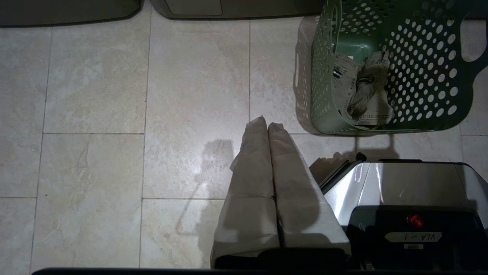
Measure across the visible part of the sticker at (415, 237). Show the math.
True span ≈ 12.3 cm
Endpoints: (384, 237), (441, 237)
Span in the image = 441 - 384 = 57 px
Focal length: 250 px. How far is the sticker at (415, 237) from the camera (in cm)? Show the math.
Distance from the camera = focal length * true span / span in the image = 250 * 12.3 / 57 = 53.9 cm
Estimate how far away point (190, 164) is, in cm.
81.1
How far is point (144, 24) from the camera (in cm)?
85.7
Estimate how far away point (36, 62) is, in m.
0.855
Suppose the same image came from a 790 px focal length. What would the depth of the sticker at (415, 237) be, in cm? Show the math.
Distance from the camera = focal length * true span / span in the image = 790 * 12.3 / 57 = 170.5 cm
